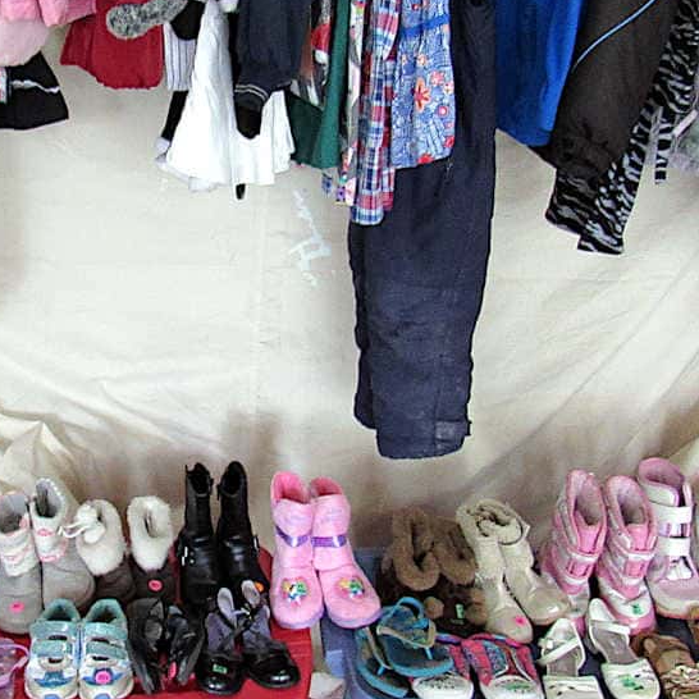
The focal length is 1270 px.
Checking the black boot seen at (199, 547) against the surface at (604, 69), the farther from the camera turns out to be the black boot seen at (199, 547).
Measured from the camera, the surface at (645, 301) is 1.80 metres away.
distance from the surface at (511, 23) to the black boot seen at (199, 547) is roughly 0.76 metres
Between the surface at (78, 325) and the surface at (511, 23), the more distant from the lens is the surface at (78, 325).
